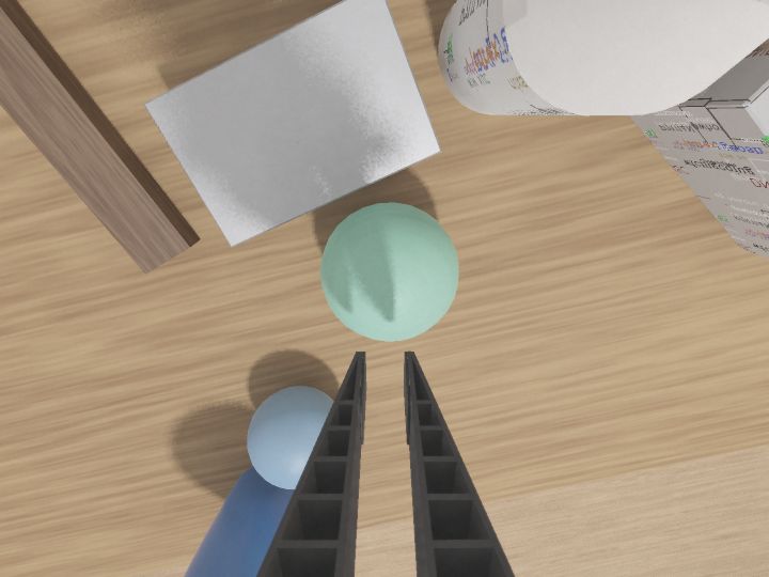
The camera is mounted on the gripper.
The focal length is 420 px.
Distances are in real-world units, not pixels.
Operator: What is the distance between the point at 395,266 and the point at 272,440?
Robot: 5 inches
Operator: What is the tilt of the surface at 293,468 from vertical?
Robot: 82 deg
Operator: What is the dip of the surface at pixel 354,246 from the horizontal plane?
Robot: 51 deg
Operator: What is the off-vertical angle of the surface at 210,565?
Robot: 6 deg
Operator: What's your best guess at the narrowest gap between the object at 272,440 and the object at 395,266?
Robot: 2 inches
